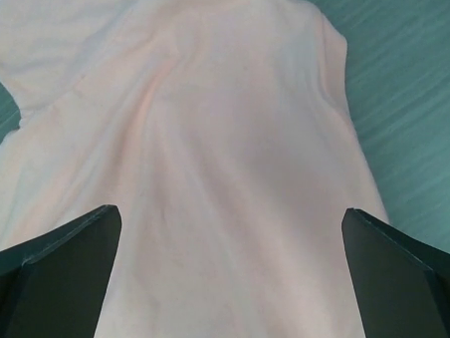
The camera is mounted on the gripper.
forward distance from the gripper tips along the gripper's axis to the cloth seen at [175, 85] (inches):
7.6
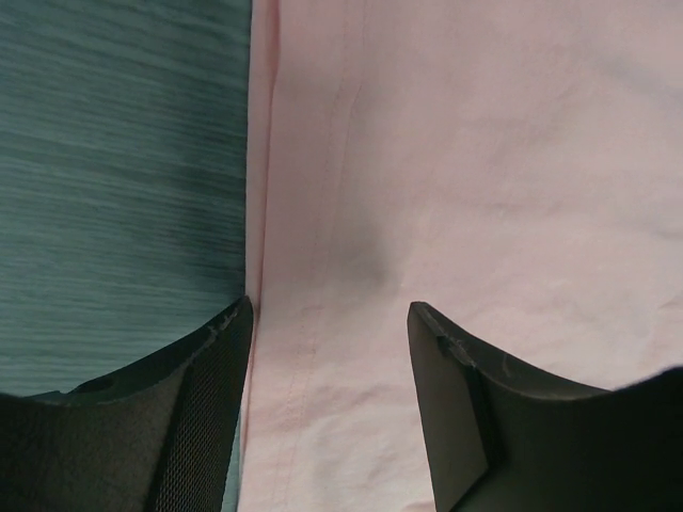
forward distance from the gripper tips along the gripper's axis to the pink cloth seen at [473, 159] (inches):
1.8
